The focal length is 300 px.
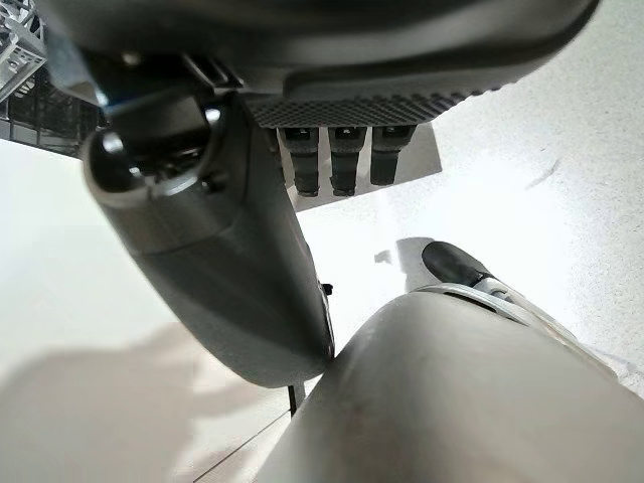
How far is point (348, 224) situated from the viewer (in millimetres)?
691

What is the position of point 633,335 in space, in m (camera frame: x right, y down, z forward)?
(0.531, 0.142, 0.508)

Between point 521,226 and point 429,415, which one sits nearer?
point 429,415

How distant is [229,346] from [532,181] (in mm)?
664

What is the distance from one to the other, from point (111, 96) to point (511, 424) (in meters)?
0.127

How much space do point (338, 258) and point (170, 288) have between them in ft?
2.053

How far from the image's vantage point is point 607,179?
52.8 cm

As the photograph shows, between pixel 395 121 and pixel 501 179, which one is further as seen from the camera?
pixel 501 179

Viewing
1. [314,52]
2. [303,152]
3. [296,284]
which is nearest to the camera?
[314,52]

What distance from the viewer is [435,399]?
0.096 m

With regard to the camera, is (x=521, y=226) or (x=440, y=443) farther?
(x=521, y=226)

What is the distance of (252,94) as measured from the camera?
0.211 ft

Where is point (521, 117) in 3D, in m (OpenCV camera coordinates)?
(0.386, -0.260, 0.582)

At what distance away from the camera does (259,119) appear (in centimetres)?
7.9

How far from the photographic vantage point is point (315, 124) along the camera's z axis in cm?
8.8

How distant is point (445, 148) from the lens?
62.8cm

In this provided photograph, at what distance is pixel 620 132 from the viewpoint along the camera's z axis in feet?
1.715

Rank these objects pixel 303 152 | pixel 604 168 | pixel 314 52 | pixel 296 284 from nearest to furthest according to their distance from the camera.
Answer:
pixel 314 52 < pixel 296 284 < pixel 303 152 < pixel 604 168

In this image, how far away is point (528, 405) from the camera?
117mm

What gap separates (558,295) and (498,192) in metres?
0.216

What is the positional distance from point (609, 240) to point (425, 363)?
624 millimetres

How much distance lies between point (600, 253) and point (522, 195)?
159 millimetres

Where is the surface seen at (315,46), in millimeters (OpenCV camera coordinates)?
(-1, -35, 52)
